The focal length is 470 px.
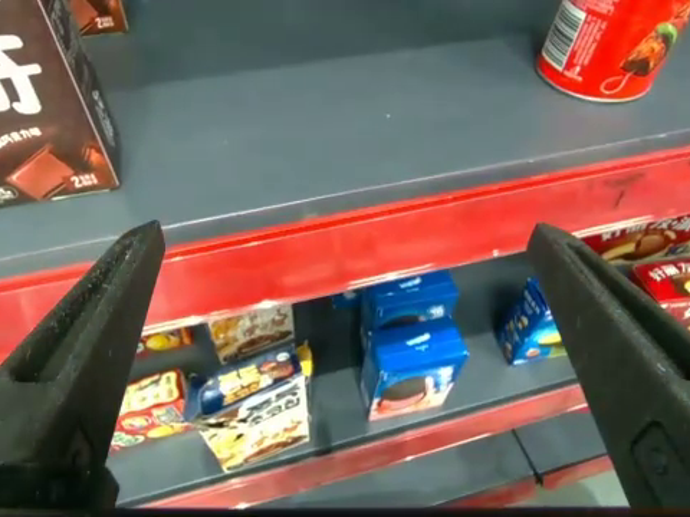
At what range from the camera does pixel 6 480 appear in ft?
0.20

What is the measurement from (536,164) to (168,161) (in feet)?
0.62

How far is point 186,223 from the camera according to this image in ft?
0.70

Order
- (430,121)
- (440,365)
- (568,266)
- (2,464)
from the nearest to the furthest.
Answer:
(2,464)
(568,266)
(430,121)
(440,365)

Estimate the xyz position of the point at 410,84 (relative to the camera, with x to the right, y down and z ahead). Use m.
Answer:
(0.039, -0.107, 0.292)

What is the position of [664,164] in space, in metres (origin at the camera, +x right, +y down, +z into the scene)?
(0.173, -0.051, 0.270)

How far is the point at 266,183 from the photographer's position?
232 millimetres

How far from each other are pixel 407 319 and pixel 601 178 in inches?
11.61

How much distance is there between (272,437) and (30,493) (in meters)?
0.45

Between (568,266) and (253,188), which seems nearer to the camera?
(568,266)

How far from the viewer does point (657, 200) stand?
279 mm

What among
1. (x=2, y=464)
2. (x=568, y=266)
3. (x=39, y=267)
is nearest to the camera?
(x=2, y=464)

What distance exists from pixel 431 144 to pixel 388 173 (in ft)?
0.11

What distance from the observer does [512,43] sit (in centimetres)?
32.6

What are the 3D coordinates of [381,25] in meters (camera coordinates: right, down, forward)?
(0.025, -0.165, 0.337)

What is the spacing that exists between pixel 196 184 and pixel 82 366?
0.543 feet

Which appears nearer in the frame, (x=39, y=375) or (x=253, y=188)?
(x=39, y=375)

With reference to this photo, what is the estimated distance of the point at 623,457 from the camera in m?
0.09

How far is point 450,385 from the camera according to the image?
1.749 ft

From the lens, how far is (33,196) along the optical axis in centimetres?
21.6

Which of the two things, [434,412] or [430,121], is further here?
[434,412]

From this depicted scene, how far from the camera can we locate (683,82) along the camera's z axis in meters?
0.31

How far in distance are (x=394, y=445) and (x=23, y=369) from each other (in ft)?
1.76
